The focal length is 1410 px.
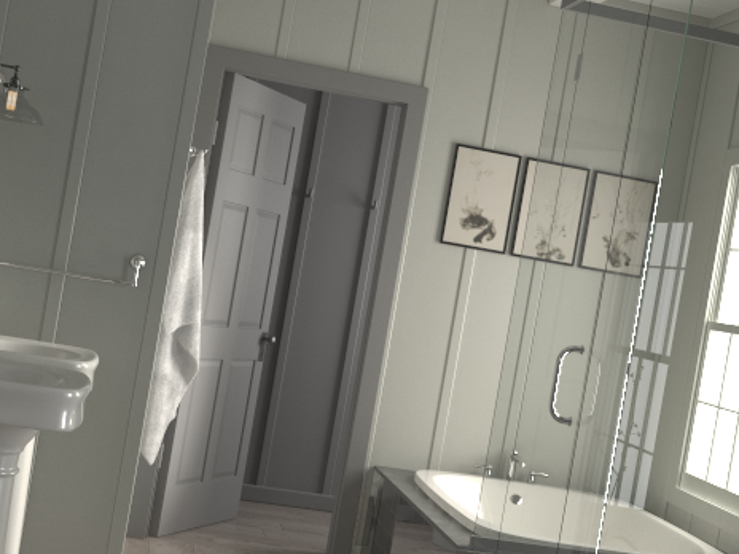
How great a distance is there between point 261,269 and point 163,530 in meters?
1.35

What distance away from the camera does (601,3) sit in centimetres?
434

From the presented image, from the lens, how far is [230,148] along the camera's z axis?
637 cm

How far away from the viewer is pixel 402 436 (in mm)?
6434

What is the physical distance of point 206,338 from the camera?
21.1ft

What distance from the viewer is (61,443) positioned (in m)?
5.18

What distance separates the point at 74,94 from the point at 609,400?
245 centimetres

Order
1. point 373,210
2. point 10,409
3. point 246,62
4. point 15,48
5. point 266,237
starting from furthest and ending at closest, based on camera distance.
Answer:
point 373,210 → point 266,237 → point 246,62 → point 15,48 → point 10,409

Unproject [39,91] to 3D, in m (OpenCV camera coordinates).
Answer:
(-1.19, -0.67, 5.13)

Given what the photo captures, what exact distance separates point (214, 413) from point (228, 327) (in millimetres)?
410

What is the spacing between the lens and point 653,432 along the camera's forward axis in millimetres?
3597

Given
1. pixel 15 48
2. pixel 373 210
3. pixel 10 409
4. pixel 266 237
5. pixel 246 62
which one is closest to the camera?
pixel 10 409

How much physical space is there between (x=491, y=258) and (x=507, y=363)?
1.81 meters

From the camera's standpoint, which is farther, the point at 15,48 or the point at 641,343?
the point at 15,48

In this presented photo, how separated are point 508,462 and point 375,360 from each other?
194 centimetres

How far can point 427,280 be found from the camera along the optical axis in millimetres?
6432

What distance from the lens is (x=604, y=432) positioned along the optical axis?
3.68m

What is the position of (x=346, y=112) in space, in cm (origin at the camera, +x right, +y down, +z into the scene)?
(-12, -89, 767)

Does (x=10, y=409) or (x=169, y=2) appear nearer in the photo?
(x=10, y=409)

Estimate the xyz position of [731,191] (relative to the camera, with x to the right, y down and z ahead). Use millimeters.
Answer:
(939, -221, 3613)

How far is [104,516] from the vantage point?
17.1 ft

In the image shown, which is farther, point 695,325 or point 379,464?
point 379,464

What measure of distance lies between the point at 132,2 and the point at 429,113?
5.54ft
